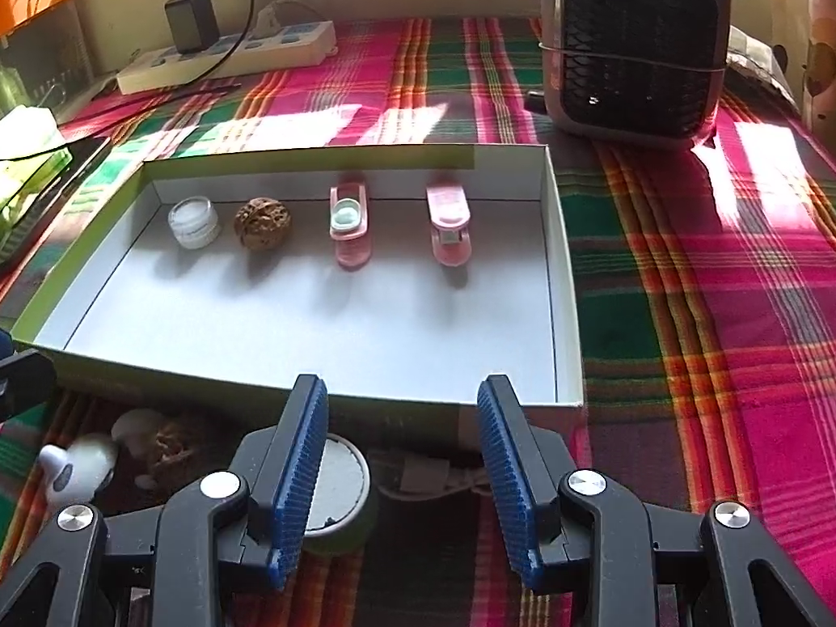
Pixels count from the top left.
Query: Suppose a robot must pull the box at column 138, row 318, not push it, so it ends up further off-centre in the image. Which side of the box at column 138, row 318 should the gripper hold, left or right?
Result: left
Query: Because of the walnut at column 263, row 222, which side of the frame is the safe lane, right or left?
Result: right
